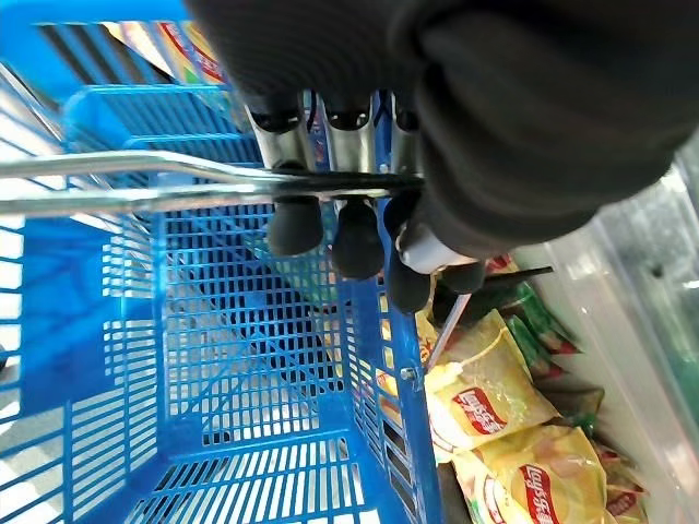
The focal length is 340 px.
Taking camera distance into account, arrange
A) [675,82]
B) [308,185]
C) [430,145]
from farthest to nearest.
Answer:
[308,185]
[430,145]
[675,82]

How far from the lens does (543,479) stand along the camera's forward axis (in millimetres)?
521

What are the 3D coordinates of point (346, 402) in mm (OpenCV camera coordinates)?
(-13, 145, 408)

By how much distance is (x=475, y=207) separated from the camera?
68 millimetres

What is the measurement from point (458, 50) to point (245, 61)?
0.045 metres

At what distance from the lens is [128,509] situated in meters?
0.287

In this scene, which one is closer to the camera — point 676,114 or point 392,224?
point 676,114

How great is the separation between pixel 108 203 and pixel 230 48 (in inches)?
2.08

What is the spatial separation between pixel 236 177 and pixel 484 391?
0.596 meters

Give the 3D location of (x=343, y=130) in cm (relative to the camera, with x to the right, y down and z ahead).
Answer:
(-0.5, -5.2, 11.8)

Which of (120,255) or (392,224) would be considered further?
(120,255)

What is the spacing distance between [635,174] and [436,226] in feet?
0.126

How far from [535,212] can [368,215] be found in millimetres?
74

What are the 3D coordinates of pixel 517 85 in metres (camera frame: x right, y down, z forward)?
(0.022, -0.027, 0.048)

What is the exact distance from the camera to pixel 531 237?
7.2 cm

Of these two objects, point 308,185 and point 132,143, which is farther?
point 132,143

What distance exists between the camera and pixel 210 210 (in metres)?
0.387

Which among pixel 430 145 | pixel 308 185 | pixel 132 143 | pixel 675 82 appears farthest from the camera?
pixel 132 143

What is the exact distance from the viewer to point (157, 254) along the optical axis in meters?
0.378

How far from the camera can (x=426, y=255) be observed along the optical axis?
0.101m

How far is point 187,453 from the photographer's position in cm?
37.5

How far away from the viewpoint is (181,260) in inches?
15.44

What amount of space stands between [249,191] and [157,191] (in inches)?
0.98
